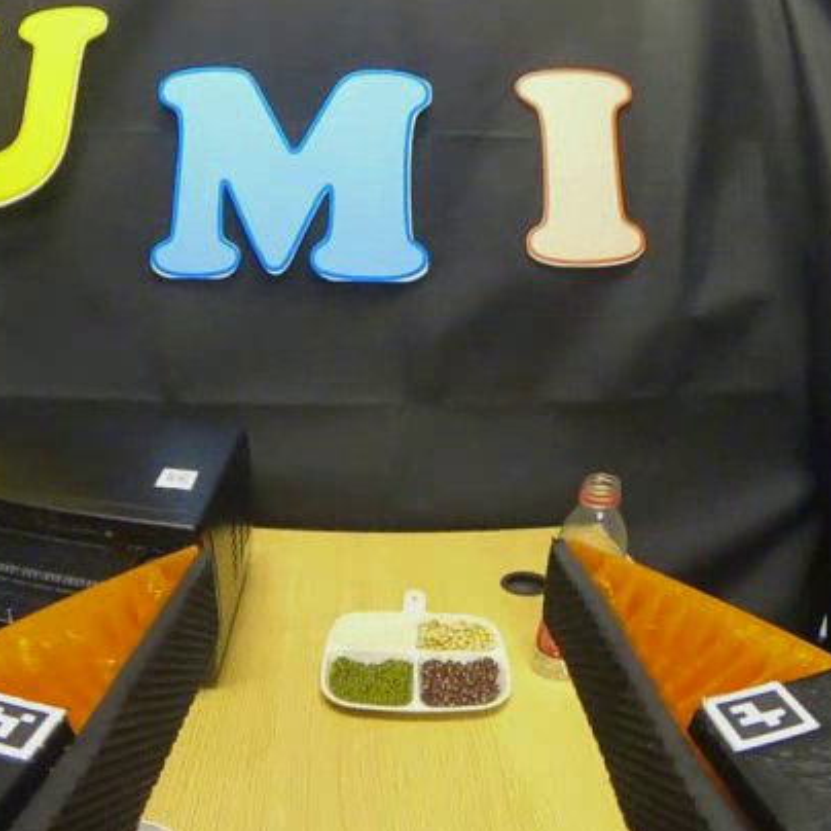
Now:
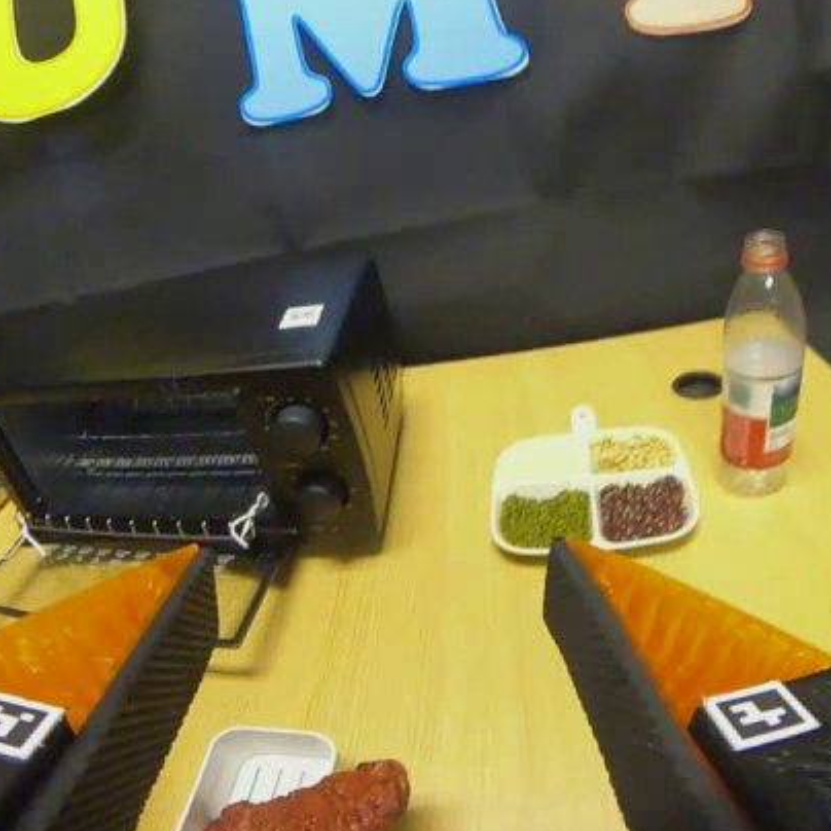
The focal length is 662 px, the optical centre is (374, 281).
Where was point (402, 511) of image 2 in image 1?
[239, 654]
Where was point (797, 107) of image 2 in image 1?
[664, 339]
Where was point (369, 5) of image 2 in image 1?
[295, 185]
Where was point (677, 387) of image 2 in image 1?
[505, 583]
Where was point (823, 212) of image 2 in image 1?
[667, 442]
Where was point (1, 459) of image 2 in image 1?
out of view
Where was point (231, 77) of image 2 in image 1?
[150, 221]
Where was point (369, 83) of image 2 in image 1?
[276, 261]
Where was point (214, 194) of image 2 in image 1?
[106, 329]
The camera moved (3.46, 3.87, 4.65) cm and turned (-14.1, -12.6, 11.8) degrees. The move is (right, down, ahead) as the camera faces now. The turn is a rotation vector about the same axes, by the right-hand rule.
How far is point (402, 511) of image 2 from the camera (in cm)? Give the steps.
In image 1: (239, 654)
Lens distortion: too large to triangulate
Estimated depth ≈ 52.5 cm
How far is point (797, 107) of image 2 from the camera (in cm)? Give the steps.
In image 1: (664, 339)
Lens distortion: too large to triangulate
Estimated depth ≈ 65.6 cm
